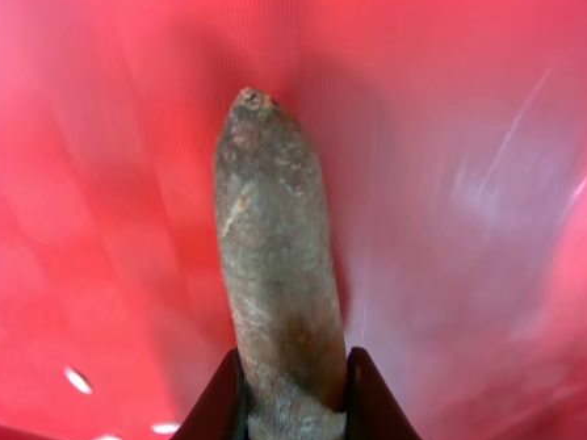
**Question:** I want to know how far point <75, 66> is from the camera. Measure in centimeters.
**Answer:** approximately 6.2 cm

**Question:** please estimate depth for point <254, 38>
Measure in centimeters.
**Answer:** approximately 6.4 cm

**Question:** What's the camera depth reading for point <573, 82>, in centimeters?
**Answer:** approximately 7.5 cm

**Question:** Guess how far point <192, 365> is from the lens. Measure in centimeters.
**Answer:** approximately 10.1 cm

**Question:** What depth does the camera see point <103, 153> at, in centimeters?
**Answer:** approximately 7.0 cm

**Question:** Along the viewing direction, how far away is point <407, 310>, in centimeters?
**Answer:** approximately 9.9 cm

